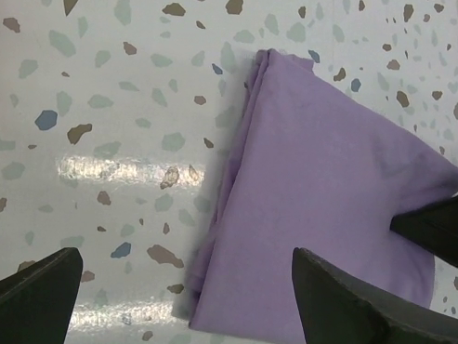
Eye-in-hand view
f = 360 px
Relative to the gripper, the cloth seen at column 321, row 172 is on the right.
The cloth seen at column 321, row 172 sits 33 centimetres from the camera.
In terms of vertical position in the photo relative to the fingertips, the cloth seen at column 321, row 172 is further up.
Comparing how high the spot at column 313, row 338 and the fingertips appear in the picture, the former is lower.
